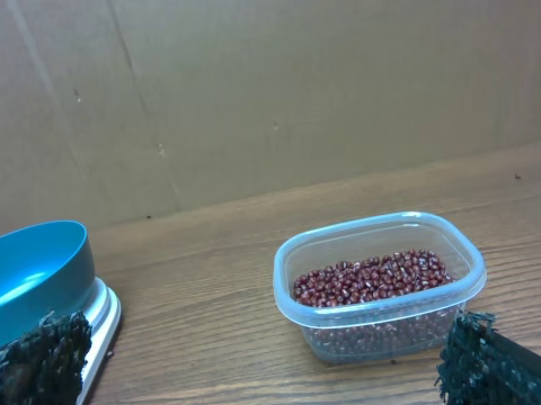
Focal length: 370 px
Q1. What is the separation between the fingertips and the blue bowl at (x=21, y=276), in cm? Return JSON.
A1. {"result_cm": 43.9}

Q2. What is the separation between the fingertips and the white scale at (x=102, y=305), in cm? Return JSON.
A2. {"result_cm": 33.9}

